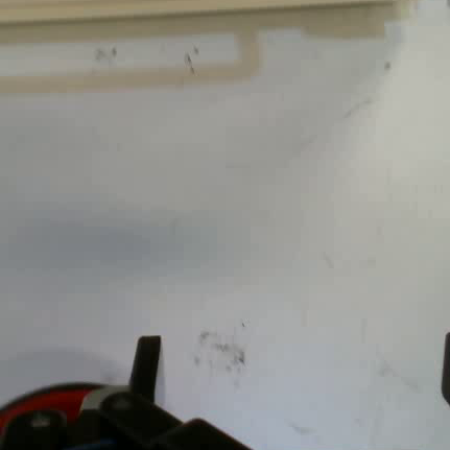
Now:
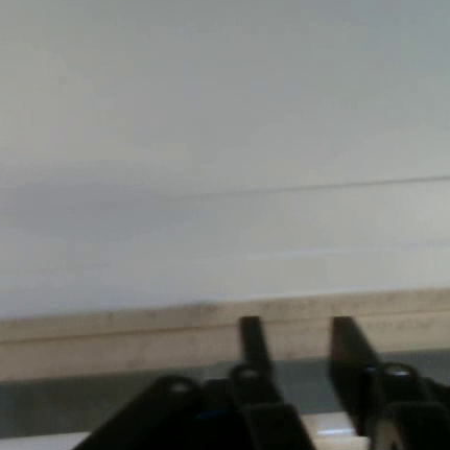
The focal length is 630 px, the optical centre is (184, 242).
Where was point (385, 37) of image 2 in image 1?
out of view
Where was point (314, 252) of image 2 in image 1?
out of view
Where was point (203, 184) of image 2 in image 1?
out of view
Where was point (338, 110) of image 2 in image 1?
out of view
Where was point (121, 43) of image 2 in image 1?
out of view
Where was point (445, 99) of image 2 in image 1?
out of view
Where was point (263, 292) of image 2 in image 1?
out of view
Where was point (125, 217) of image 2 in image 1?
out of view
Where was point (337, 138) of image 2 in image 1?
out of view
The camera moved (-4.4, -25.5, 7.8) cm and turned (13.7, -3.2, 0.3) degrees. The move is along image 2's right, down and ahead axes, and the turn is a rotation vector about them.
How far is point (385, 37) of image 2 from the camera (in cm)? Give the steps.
In image 1: out of view, so can't triangulate
Estimated depth ~ 34.3 cm
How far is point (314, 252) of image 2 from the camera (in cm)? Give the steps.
In image 1: out of view, so can't triangulate
Estimated depth ~ 26.1 cm
